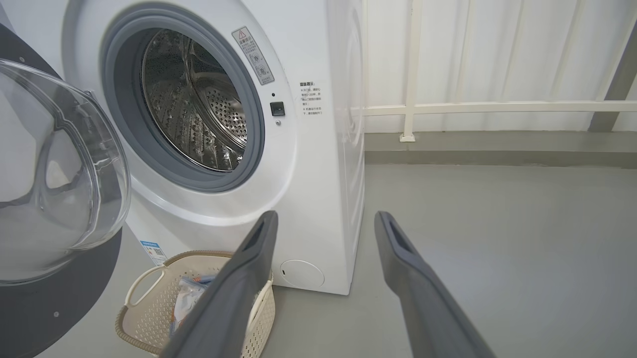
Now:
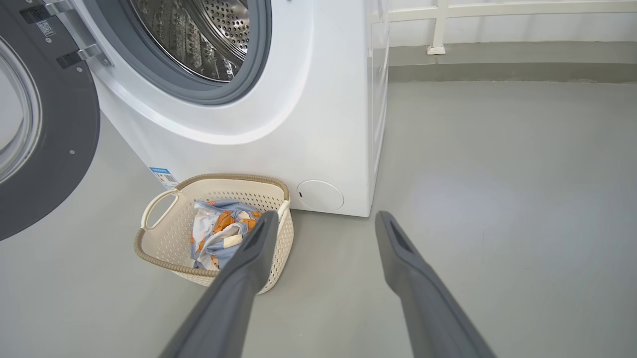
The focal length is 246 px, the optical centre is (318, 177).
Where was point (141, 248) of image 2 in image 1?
[122, 327]
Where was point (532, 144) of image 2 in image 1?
[494, 224]
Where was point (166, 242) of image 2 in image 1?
[147, 320]
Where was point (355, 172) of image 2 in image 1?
[333, 253]
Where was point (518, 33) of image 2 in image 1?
[476, 125]
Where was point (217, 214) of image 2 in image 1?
[200, 290]
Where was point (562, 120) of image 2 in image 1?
[519, 201]
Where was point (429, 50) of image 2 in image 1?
[401, 138]
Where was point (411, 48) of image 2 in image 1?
[386, 135]
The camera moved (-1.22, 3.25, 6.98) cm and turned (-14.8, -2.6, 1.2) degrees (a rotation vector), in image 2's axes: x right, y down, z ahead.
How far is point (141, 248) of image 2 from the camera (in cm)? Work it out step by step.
Match in image 1: (122, 327)
Lens distortion: too large to triangulate
Depth ≈ 44.7 cm
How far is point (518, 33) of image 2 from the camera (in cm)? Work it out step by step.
Match in image 1: (476, 125)
Lens distortion: too large to triangulate
Depth ≈ 97.5 cm
